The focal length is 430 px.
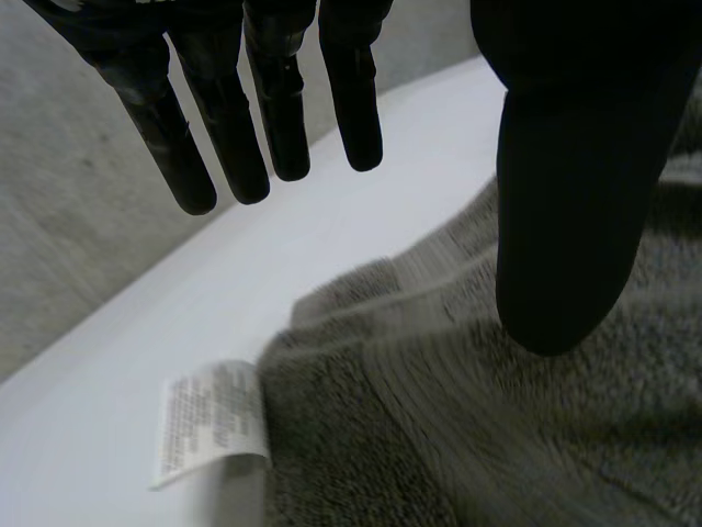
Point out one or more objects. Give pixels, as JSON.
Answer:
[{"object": "towel", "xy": [494, 440]}, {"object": "counter", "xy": [133, 331]}]

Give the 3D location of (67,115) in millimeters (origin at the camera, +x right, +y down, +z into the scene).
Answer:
(-347, -185, 521)

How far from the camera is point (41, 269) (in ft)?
1.66

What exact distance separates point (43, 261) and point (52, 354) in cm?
11.2

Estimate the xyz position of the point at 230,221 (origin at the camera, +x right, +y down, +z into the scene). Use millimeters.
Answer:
(-165, -62, 586)

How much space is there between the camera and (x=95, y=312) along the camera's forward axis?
0.54m

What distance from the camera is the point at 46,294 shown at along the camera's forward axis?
0.51m

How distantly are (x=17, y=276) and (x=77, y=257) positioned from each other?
0.06 metres

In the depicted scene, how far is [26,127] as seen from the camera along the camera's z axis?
1.618 ft

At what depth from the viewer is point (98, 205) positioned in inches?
21.49

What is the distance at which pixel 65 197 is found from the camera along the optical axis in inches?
20.49

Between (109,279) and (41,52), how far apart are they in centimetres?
27.8

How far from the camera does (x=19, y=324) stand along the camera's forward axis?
0.49 m

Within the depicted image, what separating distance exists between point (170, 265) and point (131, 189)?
122 millimetres

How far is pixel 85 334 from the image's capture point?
481 millimetres
